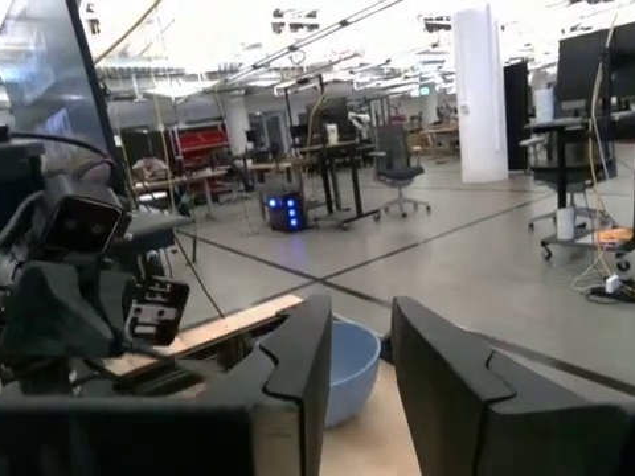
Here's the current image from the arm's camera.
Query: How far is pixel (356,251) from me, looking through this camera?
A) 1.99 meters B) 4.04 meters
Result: B
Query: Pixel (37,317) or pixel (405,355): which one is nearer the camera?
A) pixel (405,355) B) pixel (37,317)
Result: A
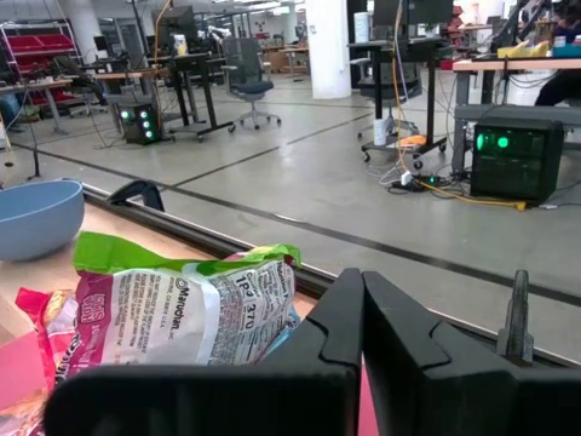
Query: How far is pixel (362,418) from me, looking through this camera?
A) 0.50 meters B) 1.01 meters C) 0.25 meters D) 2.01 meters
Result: C
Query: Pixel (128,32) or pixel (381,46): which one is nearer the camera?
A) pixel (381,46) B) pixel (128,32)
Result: A
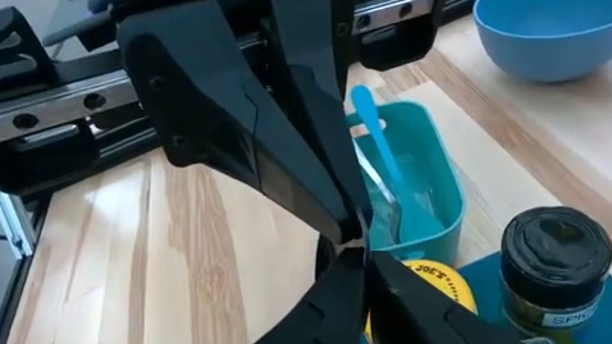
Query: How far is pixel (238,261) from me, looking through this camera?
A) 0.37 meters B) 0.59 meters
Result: A
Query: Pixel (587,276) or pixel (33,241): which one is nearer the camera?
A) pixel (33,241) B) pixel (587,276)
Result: B
